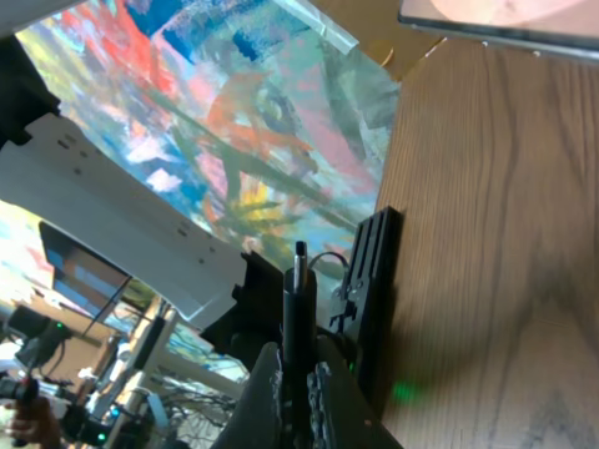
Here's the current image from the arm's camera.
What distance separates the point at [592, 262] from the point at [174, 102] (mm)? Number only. 944
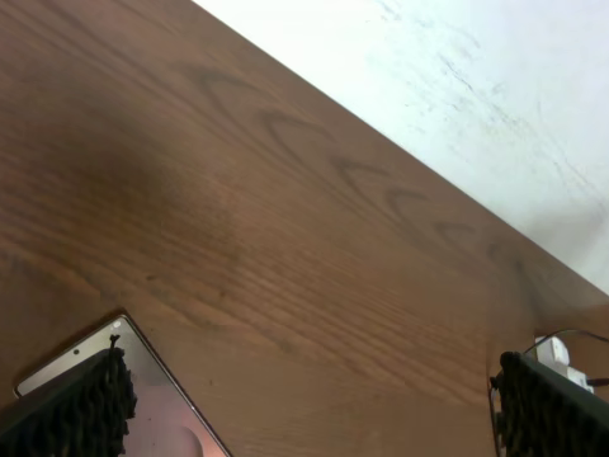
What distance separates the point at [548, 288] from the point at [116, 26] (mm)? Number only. 818
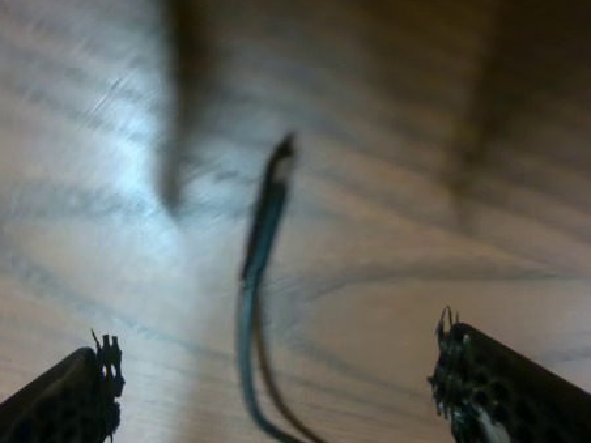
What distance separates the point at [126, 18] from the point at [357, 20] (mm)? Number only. 50
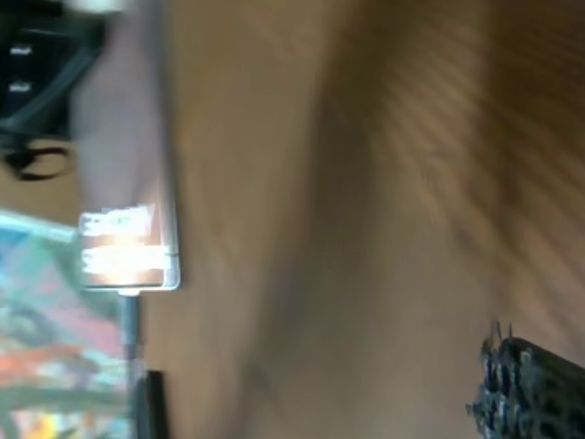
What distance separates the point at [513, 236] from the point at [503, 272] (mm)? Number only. 17
